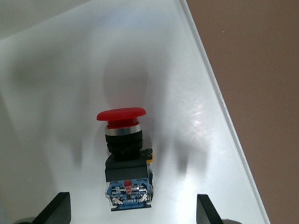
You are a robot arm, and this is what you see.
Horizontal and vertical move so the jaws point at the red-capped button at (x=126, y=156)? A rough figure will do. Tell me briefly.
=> Jog 0.01 m left and 0.03 m up.
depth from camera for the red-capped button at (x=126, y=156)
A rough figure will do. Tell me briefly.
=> I'd say 0.18 m.
